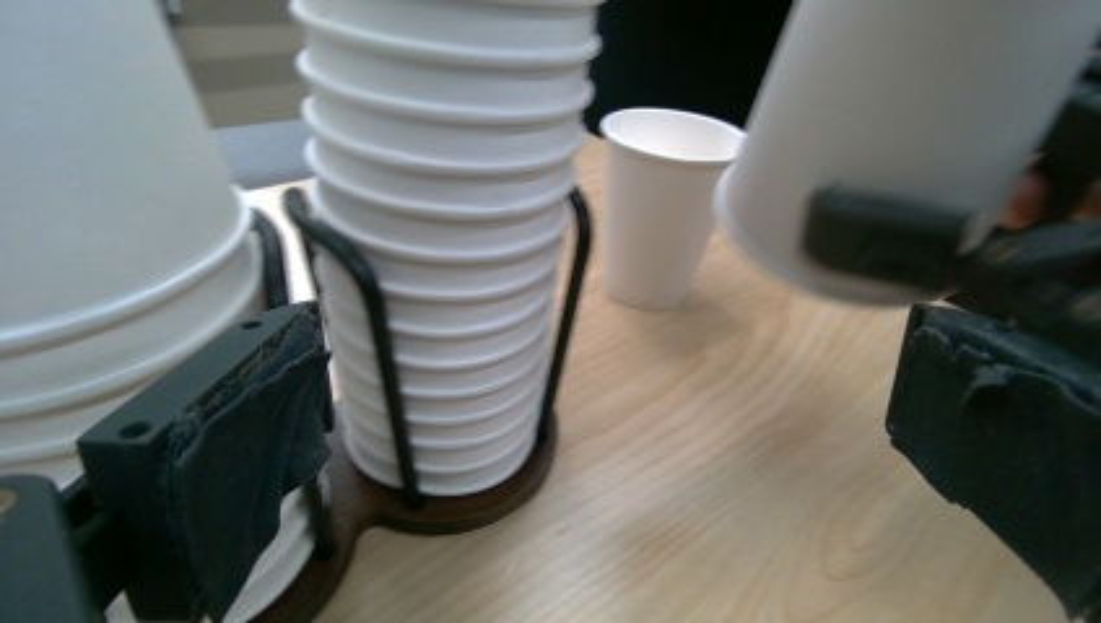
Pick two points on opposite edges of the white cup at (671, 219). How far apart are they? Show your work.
Physical size ≈ 12.9 cm
Opposite edges: (671, 110), (671, 307)
Size in pixels = 307 − 110 = 197 px
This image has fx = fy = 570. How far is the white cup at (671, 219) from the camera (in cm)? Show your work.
Distance = focal length × physical size / size in pixels = 570 × 12.9 / 197 = 37.3 cm
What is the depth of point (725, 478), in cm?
26.6
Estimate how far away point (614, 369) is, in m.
0.323
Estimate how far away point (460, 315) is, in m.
0.180
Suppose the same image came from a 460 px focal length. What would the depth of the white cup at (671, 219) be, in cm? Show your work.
Distance = focal length × physical size / size in pixels = 460 × 12.9 / 197 = 30.1 cm
